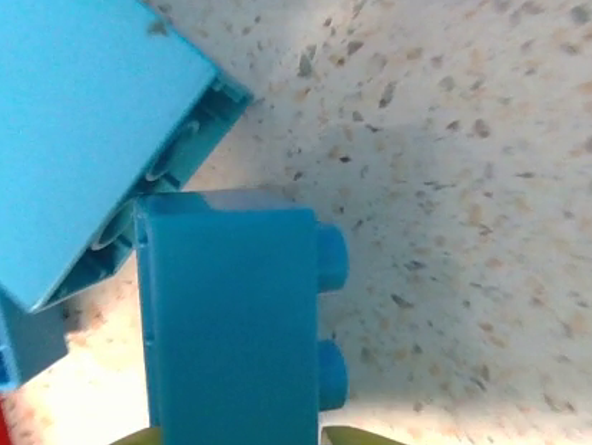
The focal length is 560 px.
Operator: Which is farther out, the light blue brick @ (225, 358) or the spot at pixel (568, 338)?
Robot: The spot at pixel (568, 338) is more distant.
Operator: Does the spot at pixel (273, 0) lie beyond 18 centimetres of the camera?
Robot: No.
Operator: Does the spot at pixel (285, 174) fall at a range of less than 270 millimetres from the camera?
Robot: Yes.
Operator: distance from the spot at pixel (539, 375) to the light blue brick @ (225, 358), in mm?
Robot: 73 millimetres or so.
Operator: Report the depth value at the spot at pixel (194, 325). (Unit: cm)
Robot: I'd say 6.1 centimetres.
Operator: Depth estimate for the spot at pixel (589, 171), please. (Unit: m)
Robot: Depth: 0.105 metres.
